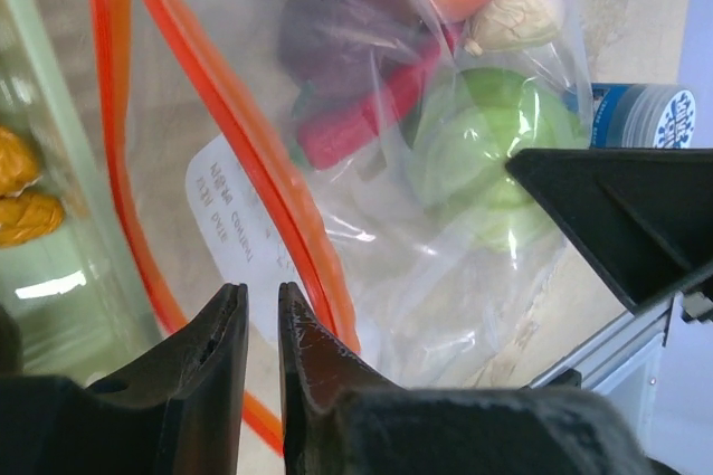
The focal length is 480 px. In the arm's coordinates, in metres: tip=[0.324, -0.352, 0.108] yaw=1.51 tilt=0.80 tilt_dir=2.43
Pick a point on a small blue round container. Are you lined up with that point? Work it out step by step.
Small blue round container: at (644, 113)
Spot straight below the gripper: (165, 224)
Offset right in the picture ≈ 0.301 m
Offset up in the picture ≈ 0.049 m
Picture right, in the arm's axes = (cos(yaw), sin(yaw)) = (cos(1.51), sin(1.51)) = (0.061, 0.998)
Picture up, in the arm's axes = (-sin(yaw), cos(yaw)) = (-0.998, 0.061)
Move = offset right × picture right + offset up × picture up = 0.301 × (0.061, 0.998) + 0.049 × (-0.998, 0.061) = (-0.031, 0.303) m
New position = tip + move = (0.324, -0.352) + (-0.031, 0.303) = (0.293, -0.049) m
Distance to move = √((-0.031)² + 0.303²) = 0.305 m
Lined up (within 0.02 m)? 0.305 ≥ 0.02, so no
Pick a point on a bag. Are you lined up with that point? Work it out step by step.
Bag: at (334, 73)
Spot straight below the gripper: (165, 224)
Offset right in the picture ≈ 0.083 m
Offset up in the picture ≈ 0.070 m
Picture right, in the arm's axes = (cos(yaw), sin(yaw)) = (cos(1.51), sin(1.51)) = (0.061, 0.998)
Picture up, in the arm's axes = (-sin(yaw), cos(yaw)) = (-0.998, 0.061)
Move = offset right × picture right + offset up × picture up = 0.083 × (0.061, 0.998) + 0.070 × (-0.998, 0.061) = (-0.065, 0.087) m
New position = tip + move = (0.324, -0.352) + (-0.065, 0.087) = (0.259, -0.265) m
Distance to move = √((-0.065)² + 0.087²) = 0.109 m
Lined up (within 0.02 m)? 0.109 ≥ 0.02, so no
